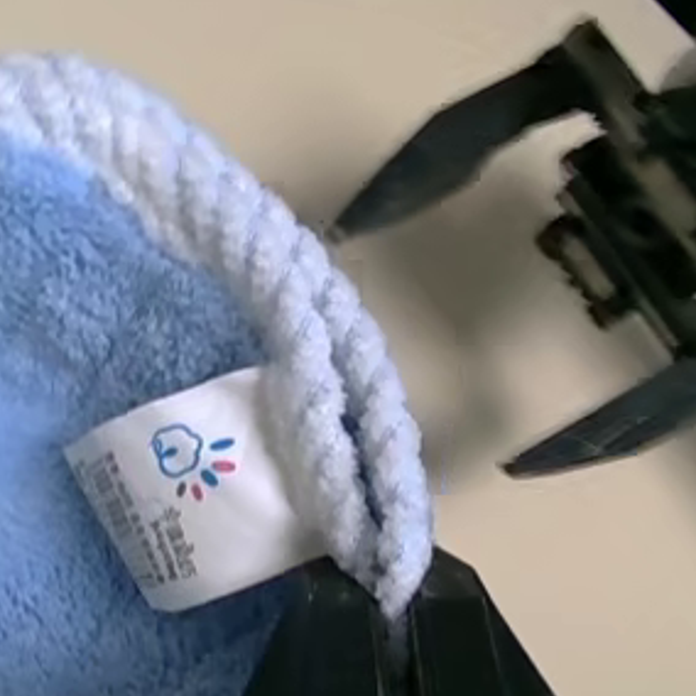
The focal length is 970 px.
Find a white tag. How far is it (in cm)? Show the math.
Pixel: (182, 481)
Edge pixels: (157, 400), (230, 593)
Apparent size = √((230 - 157)² + (593 - 400)²) = 206 px
Actual size ≈ 2.6 cm
Depth = focal length × actual size / apparent size = 970 × 2.6 / 206 = 12.2 cm
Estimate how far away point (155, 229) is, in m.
0.127
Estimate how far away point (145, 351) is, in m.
0.131
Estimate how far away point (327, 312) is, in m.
0.119
